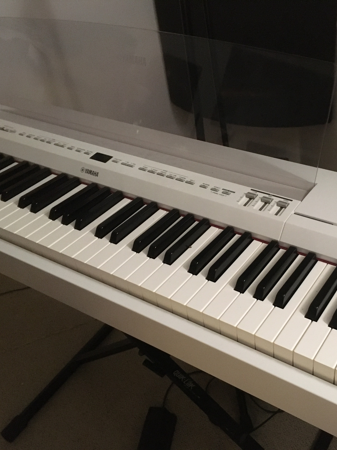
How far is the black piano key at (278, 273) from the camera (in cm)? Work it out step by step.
Opposite edges: (295, 247), (256, 298)
True span ≈ 8.0 cm
Span in the image = √((295 - 256)² + (298 - 247)²) = 64 px
Focal length ≈ 500 px
Depth = focal length × true span / span in the image = 500 × 8.0 / 64 = 62.5 cm
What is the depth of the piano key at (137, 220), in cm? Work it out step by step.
Opposite edges: (110, 241), (156, 204)
True span ≈ 8.7 cm
Span in the image = √((156 - 110)² + (241 - 204)²) = 59 px
Depth = focal length × true span / span in the image = 500 × 8.7 / 59 = 73.7 cm
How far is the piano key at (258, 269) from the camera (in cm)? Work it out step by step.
Opposite edges: (277, 241), (236, 290)
True span ≈ 8.0 cm
Span in the image = √((277 - 236)² + (290 - 241)²) = 64 px
Depth = focal length × true span / span in the image = 500 × 8.0 / 64 = 62.5 cm
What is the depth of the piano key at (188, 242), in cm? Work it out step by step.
Opposite edges: (163, 262), (208, 220)
True span ≈ 8.4 cm
Span in the image = √((208 - 163)² + (262 - 220)²) = 62 px
Depth = focal length × true span / span in the image = 500 × 8.4 / 62 = 67.7 cm
